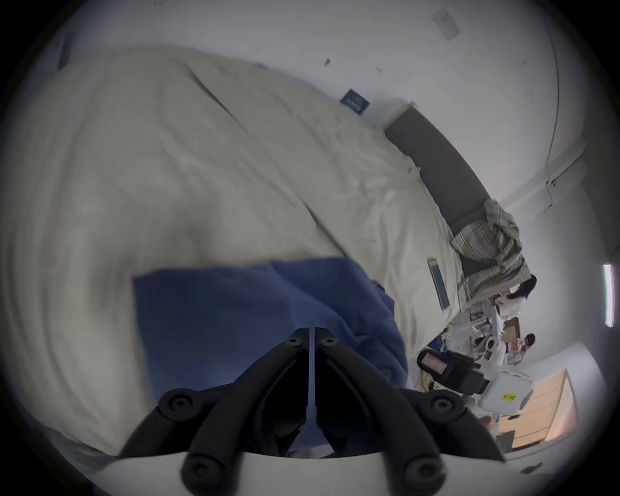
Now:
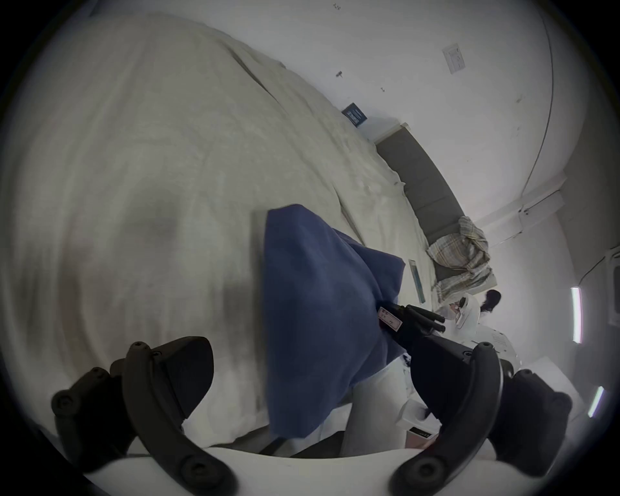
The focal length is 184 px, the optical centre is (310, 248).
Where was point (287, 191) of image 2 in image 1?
[226, 227]
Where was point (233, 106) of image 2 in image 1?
[171, 140]
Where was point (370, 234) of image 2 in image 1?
[362, 247]
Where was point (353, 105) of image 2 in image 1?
[351, 91]
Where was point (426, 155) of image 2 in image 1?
[439, 134]
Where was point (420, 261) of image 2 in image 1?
[443, 257]
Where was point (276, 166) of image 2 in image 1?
[214, 198]
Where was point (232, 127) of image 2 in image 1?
[164, 168]
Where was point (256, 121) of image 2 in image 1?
[196, 149]
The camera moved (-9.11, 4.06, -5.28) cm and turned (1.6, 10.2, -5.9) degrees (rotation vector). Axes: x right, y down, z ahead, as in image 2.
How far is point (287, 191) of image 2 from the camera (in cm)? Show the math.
In image 1: (226, 227)
Lens distortion: too large to triangulate
Depth by eye ≈ 21.9 cm
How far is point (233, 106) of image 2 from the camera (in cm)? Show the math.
In image 1: (171, 140)
Lens distortion: too large to triangulate
Depth by eye ≈ 19.5 cm
